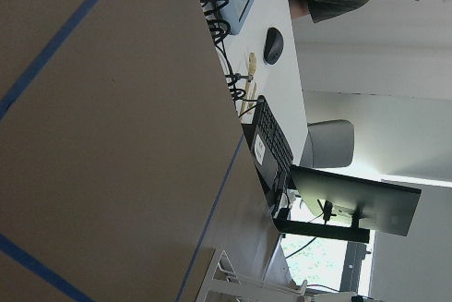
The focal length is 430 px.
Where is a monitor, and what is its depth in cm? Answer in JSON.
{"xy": [381, 206], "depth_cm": 112.9}
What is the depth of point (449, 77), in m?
2.34
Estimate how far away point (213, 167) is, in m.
0.70
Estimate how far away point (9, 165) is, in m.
0.33
